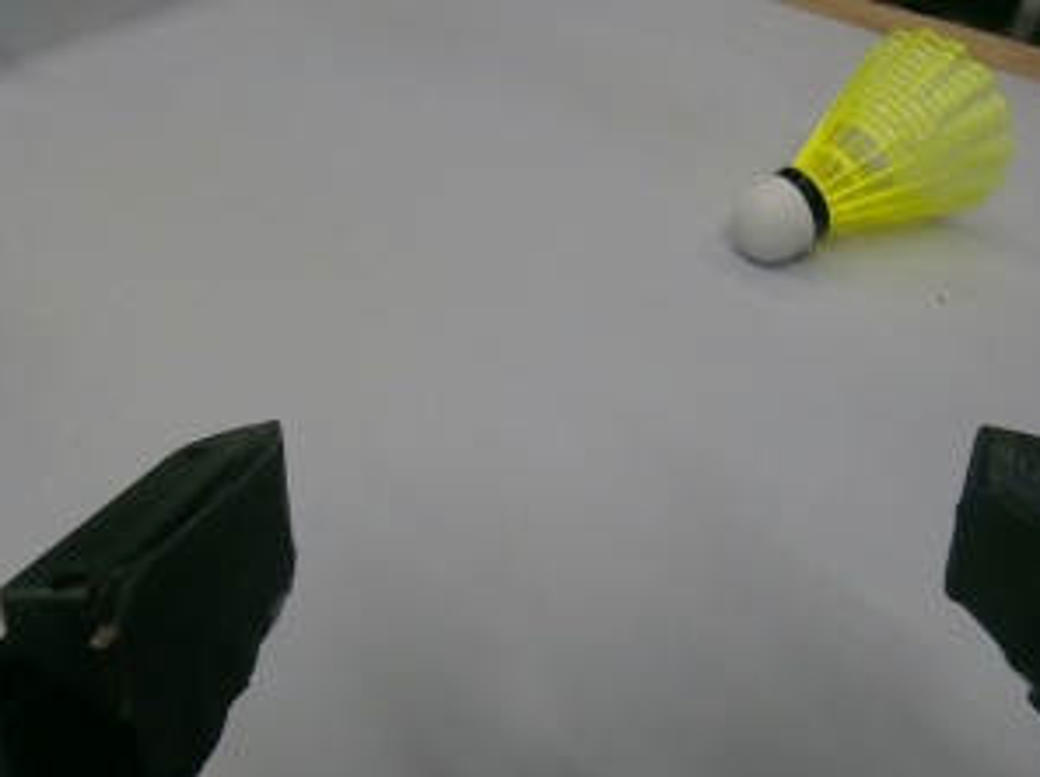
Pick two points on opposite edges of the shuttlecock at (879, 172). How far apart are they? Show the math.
True span ≈ 4.8 cm
Edge pixels: (820, 120), (927, 215)
Apparent span = √((927 − 820)² + (215 − 120)²) = 143 px
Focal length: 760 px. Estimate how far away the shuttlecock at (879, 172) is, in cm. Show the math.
Depth = focal length × true span ÷ apparent span = 760 × 4.8 ÷ 143 = 25.5 cm
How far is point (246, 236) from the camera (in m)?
0.264
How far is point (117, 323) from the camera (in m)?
0.235
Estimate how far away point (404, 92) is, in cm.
33.2
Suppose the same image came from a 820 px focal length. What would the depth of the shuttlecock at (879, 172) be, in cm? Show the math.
Depth = focal length × true span ÷ apparent span = 820 × 4.8 ÷ 143 = 27.5 cm
